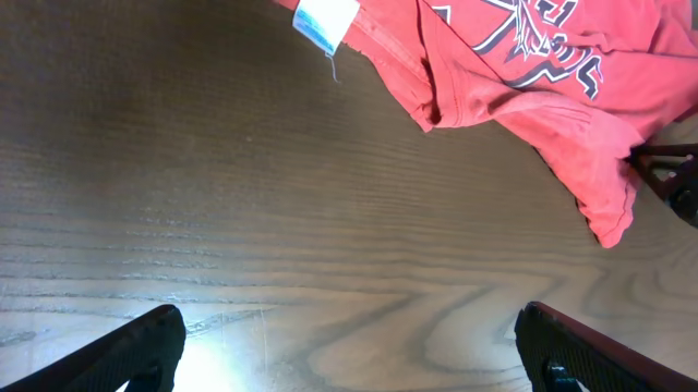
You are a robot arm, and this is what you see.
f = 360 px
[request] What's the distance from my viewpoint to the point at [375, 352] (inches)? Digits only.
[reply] 9.9
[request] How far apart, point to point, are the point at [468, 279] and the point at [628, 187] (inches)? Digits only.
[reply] 10.0
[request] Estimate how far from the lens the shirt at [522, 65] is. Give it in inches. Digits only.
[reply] 12.0
